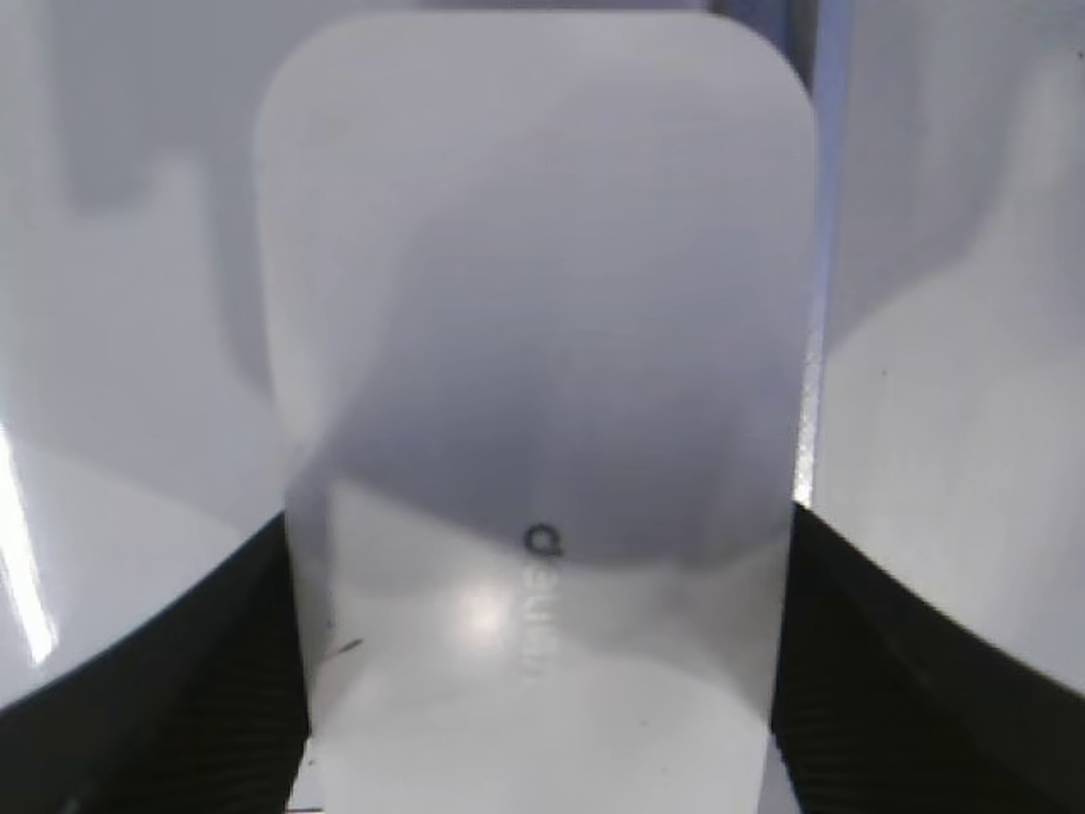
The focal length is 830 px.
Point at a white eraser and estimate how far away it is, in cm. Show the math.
Position in the image: (534, 390)
Edge pixels: (280, 412), (797, 412)
Span in pixels = 797 − 280 = 517 px
Actual span ≈ 5.8 cm
Depth = focal length × actual span ÷ span in pixels = 830 × 5.8 ÷ 517 = 9.3 cm
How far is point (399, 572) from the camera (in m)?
0.10
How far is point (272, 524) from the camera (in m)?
0.11
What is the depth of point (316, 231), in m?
0.09
